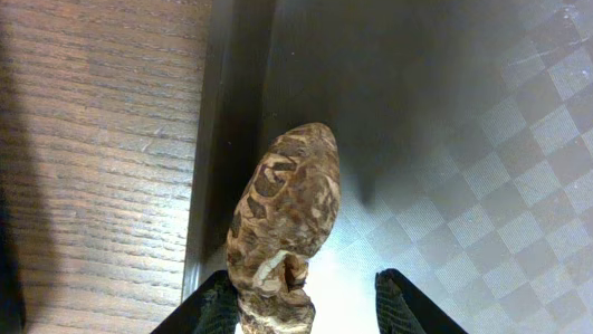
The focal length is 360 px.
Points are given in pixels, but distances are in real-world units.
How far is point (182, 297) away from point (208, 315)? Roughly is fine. about 62 mm
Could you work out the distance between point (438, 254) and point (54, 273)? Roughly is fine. about 129 mm
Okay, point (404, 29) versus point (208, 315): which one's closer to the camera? point (208, 315)
